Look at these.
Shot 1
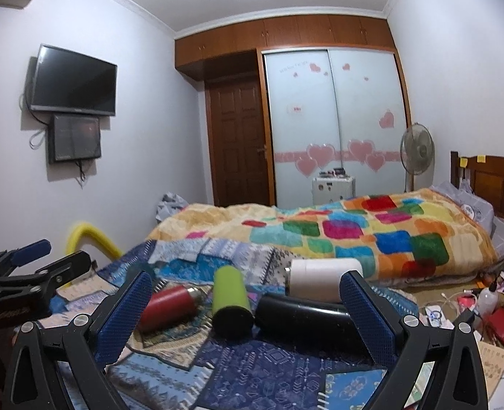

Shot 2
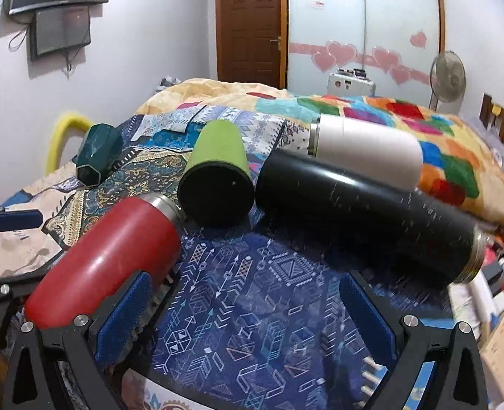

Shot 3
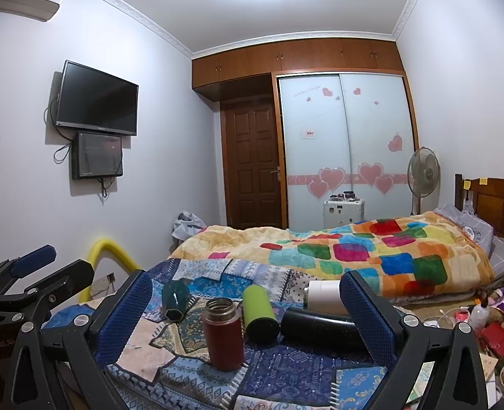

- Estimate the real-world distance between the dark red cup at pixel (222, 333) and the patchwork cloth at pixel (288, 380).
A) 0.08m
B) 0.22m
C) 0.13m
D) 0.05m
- C)
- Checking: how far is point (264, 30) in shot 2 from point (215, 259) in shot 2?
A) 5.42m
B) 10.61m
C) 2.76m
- C)
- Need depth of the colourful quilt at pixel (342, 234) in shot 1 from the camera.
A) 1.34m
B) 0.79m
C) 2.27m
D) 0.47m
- B)
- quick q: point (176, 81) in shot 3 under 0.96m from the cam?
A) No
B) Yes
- A)
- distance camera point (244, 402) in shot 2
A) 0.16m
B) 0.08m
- B)
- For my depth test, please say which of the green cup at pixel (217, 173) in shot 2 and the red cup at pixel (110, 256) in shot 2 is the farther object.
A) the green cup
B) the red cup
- A)
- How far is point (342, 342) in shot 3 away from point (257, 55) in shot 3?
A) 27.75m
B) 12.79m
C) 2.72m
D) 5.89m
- C)
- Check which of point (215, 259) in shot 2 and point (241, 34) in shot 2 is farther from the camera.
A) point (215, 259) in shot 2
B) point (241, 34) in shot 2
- B)
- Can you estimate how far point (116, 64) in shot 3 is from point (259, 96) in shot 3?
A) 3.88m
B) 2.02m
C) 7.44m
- B)
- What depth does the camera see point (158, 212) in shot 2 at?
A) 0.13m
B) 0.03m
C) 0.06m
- A)
